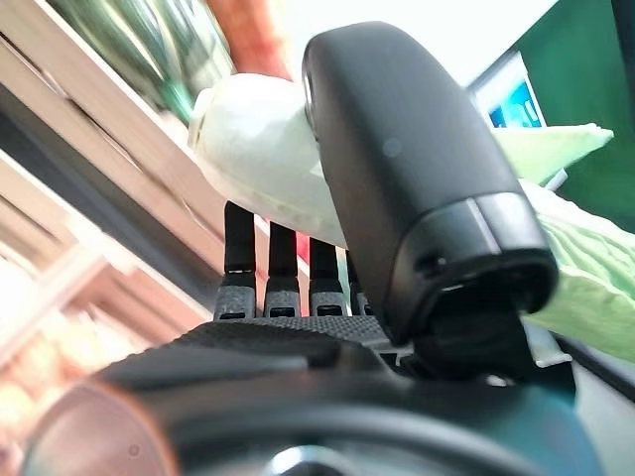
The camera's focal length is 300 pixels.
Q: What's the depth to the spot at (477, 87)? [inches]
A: 46.8 inches
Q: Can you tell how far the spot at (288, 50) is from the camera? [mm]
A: 511 millimetres
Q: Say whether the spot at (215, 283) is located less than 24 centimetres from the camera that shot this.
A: No
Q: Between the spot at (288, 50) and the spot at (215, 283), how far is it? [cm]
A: 40.9 centimetres
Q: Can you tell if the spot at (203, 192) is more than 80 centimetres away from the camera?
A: No
